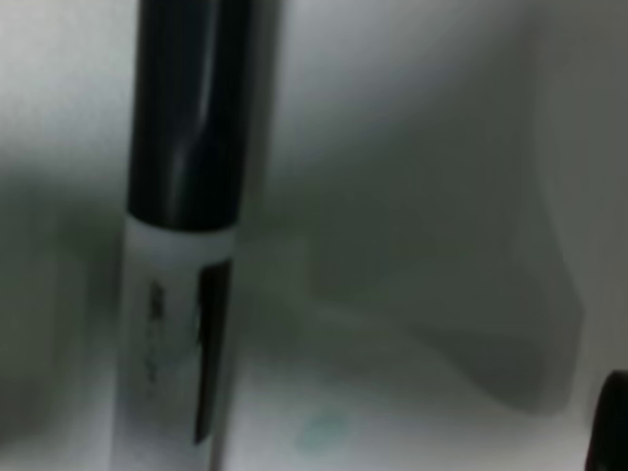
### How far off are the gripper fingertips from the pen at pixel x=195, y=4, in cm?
6.7

